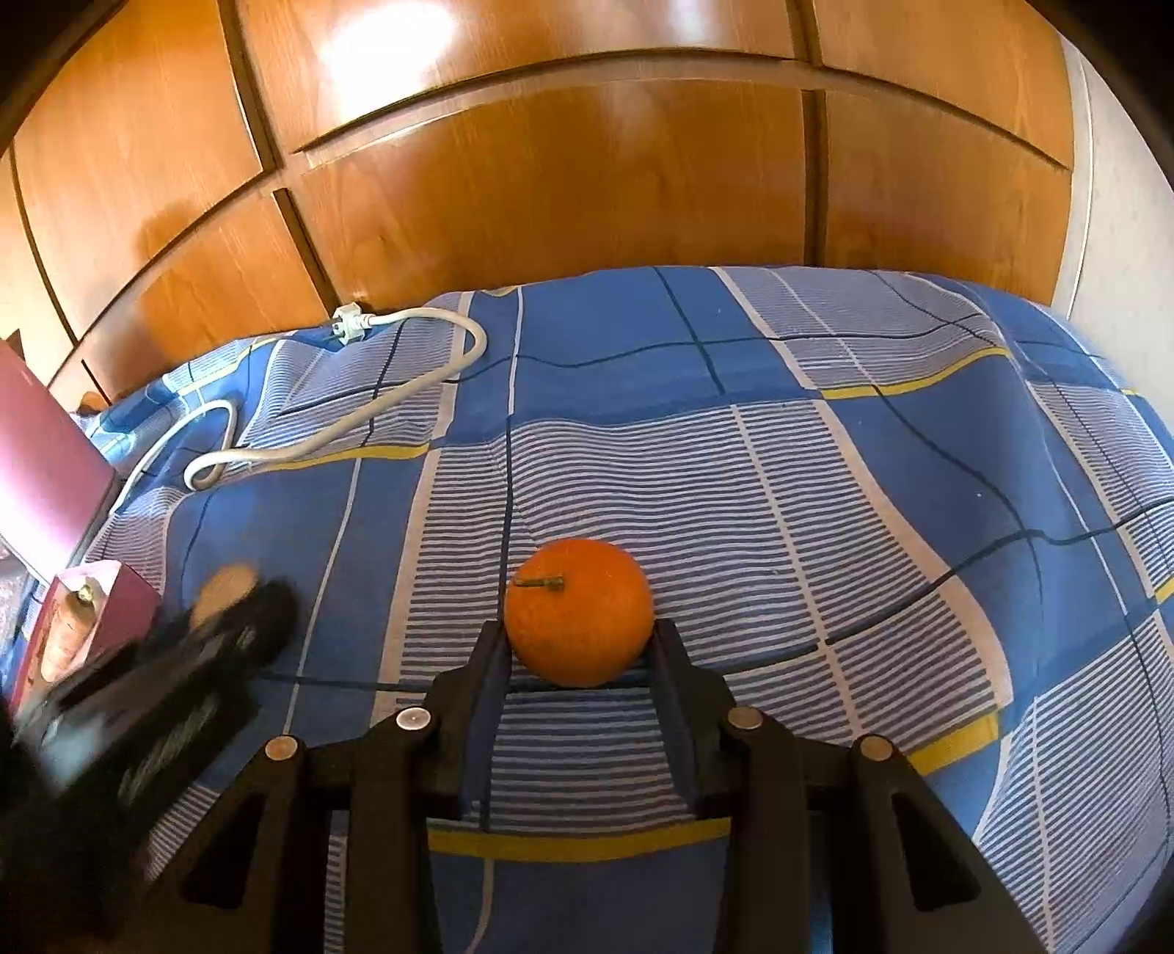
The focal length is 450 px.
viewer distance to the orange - 107mm
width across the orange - 38mm
